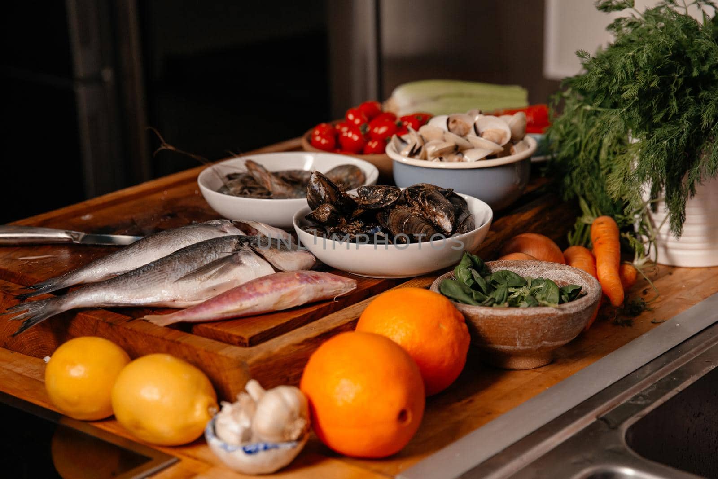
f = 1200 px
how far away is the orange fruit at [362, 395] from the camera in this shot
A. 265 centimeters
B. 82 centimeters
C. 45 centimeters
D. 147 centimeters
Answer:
B. 82 centimeters
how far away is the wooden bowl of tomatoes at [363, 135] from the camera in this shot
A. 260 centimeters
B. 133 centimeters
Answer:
B. 133 centimeters
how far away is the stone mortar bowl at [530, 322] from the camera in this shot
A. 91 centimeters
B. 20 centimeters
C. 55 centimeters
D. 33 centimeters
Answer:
A. 91 centimeters
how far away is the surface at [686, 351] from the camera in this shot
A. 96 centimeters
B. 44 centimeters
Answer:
A. 96 centimeters
